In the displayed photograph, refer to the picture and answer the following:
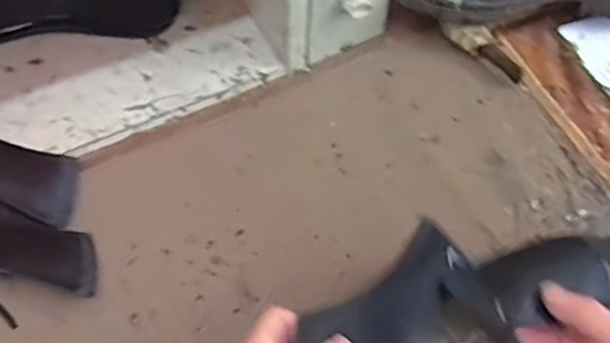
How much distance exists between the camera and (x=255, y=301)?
0.52 metres

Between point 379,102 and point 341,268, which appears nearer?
point 341,268

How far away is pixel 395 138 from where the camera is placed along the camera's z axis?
60.7 cm

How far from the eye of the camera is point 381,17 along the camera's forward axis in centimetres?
65.1

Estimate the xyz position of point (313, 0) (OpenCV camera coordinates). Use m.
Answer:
(0.007, -0.145, 0.583)

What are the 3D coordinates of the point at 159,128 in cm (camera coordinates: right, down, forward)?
(-13.0, -3.8, 60.5)

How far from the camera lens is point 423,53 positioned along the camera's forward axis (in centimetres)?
66.3

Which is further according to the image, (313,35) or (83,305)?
(313,35)

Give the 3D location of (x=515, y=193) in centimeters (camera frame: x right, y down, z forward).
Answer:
(17.6, 1.8, 57.8)

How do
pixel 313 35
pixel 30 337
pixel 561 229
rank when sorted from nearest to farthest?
pixel 30 337
pixel 561 229
pixel 313 35

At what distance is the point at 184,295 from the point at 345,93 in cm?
24.1

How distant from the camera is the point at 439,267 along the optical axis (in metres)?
0.50

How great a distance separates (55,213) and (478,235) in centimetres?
34.4

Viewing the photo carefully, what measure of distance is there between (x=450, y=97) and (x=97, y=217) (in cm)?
32.9

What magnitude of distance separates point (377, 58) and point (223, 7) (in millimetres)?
159

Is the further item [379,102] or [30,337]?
[379,102]

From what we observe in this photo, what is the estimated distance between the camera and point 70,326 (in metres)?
0.51

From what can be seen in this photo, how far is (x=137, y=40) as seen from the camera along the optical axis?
2.131 ft

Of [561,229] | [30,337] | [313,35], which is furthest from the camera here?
[313,35]

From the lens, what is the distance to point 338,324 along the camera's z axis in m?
0.42

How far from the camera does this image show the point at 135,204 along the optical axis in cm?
56.3

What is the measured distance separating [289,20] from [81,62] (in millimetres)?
201

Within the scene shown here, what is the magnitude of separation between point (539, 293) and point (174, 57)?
1.247 ft
